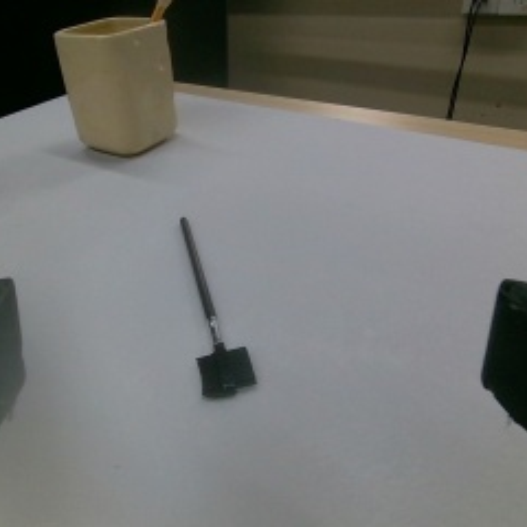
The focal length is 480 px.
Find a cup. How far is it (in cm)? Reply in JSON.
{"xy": [113, 49], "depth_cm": 39.8}
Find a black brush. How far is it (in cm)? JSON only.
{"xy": [227, 367], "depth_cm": 22.5}
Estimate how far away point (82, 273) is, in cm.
30.8
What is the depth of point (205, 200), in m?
0.372
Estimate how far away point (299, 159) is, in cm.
41.7
